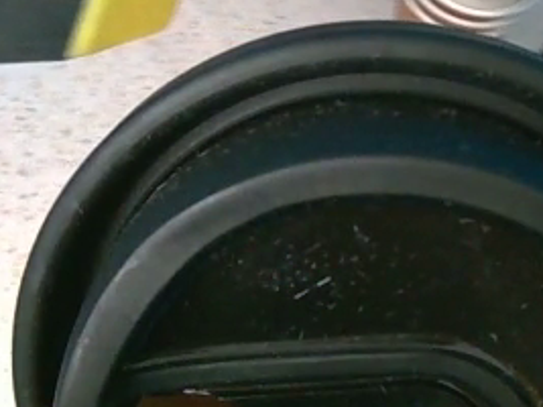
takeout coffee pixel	(381, 338)
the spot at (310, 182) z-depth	7 cm
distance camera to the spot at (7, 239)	51 cm
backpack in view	nope
